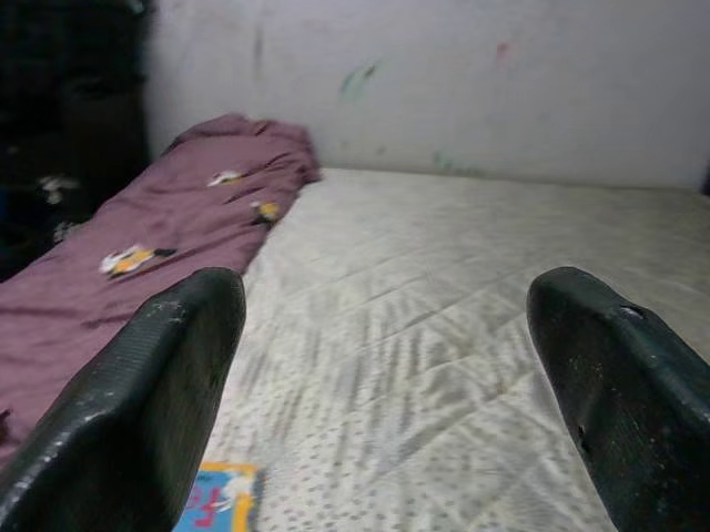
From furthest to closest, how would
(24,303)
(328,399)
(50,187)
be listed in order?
(50,187) > (24,303) > (328,399)

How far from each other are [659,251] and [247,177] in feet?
3.34

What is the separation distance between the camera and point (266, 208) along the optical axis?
1.04 m

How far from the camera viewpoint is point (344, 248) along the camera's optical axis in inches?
37.66

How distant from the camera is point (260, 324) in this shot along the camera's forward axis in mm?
726

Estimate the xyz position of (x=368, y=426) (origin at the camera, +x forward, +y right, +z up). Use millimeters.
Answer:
(556, 14, -199)

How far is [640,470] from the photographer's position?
0.07 meters

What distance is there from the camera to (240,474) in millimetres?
487

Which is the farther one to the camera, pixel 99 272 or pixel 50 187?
pixel 50 187

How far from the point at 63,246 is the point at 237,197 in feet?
1.24

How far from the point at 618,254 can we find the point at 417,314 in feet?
1.76

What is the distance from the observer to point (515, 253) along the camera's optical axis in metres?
0.97

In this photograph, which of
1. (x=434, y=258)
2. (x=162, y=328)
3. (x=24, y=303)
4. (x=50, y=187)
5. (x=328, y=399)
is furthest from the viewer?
(x=50, y=187)

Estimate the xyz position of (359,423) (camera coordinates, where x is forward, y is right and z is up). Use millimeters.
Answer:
(559, 3, -197)

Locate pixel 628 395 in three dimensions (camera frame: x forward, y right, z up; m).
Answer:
(0.067, 0.040, -0.019)

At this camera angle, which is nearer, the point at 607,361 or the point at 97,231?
the point at 607,361

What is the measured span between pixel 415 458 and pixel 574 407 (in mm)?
478

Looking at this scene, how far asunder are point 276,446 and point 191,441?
19.33 inches

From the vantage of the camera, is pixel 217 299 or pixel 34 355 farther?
pixel 34 355

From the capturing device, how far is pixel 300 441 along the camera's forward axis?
0.53 metres

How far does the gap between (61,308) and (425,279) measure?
618 mm

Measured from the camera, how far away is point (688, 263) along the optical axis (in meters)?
0.97

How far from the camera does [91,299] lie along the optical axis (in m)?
0.74
